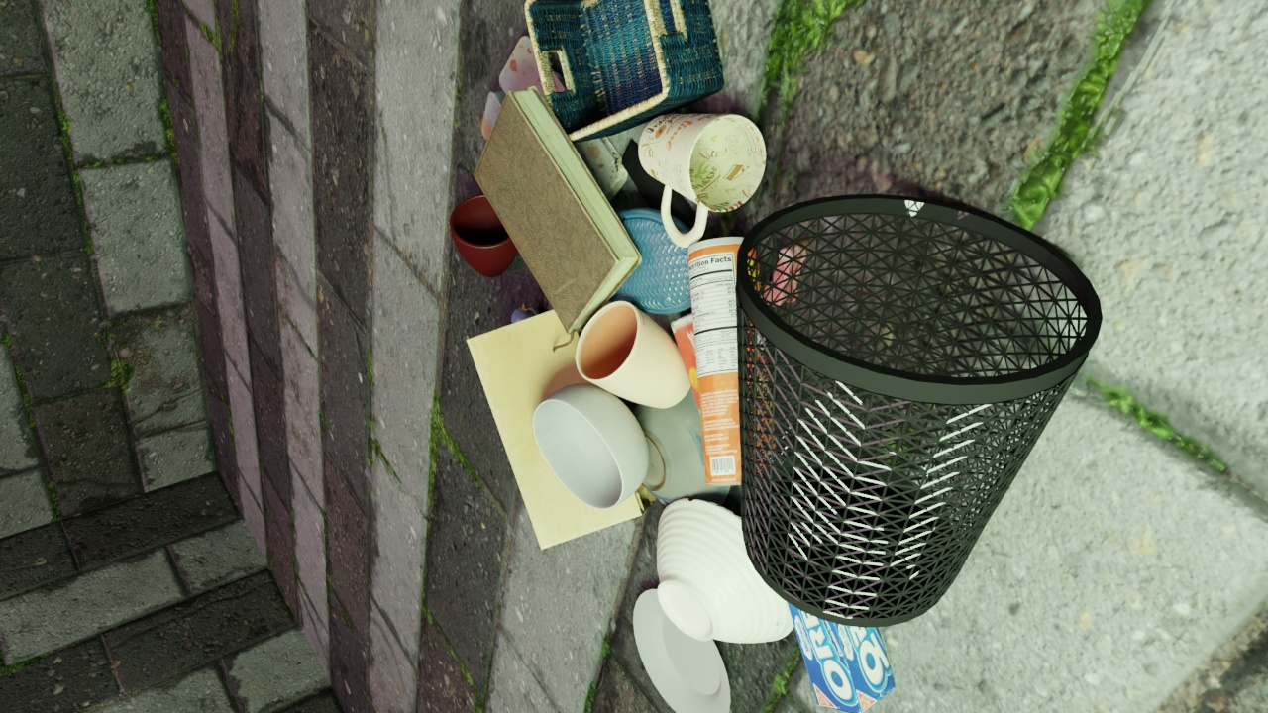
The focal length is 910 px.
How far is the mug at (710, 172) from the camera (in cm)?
80.3
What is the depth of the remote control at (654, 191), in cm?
89.6
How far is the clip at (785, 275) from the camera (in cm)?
78.2
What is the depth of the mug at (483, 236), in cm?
114.1
